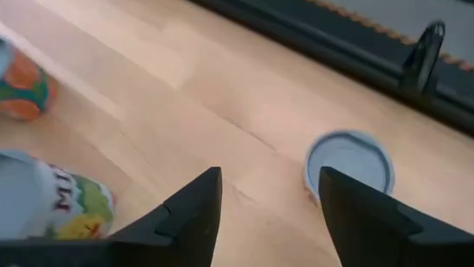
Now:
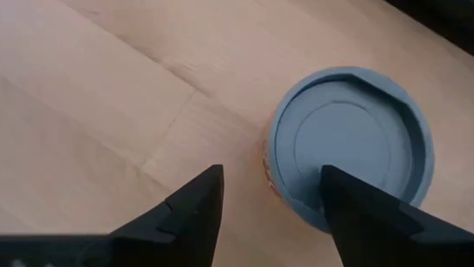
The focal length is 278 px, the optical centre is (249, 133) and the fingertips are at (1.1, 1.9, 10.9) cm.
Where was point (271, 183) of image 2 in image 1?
[308, 193]
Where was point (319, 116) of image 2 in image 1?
[331, 155]
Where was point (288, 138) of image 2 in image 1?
[316, 168]
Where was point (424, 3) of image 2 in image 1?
[394, 92]
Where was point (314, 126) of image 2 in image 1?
[329, 160]
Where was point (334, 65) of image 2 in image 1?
[338, 127]
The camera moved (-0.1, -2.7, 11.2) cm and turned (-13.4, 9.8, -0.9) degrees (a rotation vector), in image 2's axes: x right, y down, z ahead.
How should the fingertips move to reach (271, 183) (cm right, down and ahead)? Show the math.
Same point in image 1: (308, 193)
Lens distortion: small
Corrected for the turn = (308, 193) rotated by (13.4, -9.8, 0.9) degrees = (258, 127)
Parallax in y = 127 - 183 = -56 px
Pixels from centre = 127 - 133 = -6 px
Depth = (focal length · move down - pixels from centre · move ahead) / parallax = (278 · (-2.7) - (-6) · 11.2) / (-56) = (-750.6 - (-67.2)) / (-56) = -683.4 / (-56) = 12.2 cm
Right of the camera = (x - centre x) · depth / focal length = (271 - 249) · 12.2 / 278 = 1.0 cm
Down from the camera = (y - centre y) · depth / focal length = (183 - 133) · 12.2 / 278 = 2.2 cm
From the fingertips = (right, down, depth) - fingertips = (1.0, 2.2, 12.2) - (1.1, 1.9, 10.9) = (-0.1, 0.3, 1.3) cm
Would closing now pinch that exact spot? maybe
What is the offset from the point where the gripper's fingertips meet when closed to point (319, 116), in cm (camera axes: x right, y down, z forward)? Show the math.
Same point in image 1: (331, 155)
Lens distortion: small
Corrected for the turn = (331, 155) rotated by (13.4, -9.8, 0.9) degrees = (282, 91)
Parallax in x = 282 - 319 = -37 px
Pixels from centre = 282 - 249 = 33 px
Depth = (focal length · move right - pixels from centre · move ahead) / parallax = (278 · (-0.1) - 33 · 11.2) / (-37) = (-27.8 - 369.6) / (-37) = -397.4 / (-37) = 10.7 cm
Right of the camera = (x - centre x) · depth / focal length = (319 - 249) · 10.7 / 278 = 2.7 cm
Down from the camera = (y - centre y) · depth / focal length = (116 - 133) · 10.7 / 278 = -0.7 cm
From the fingertips = (right, down, depth) - fingertips = (2.7, -0.7, 10.7) - (1.1, 1.9, 10.9) = (1.6, -2.6, -0.2) cm
Would closing now pinch that exact spot? no
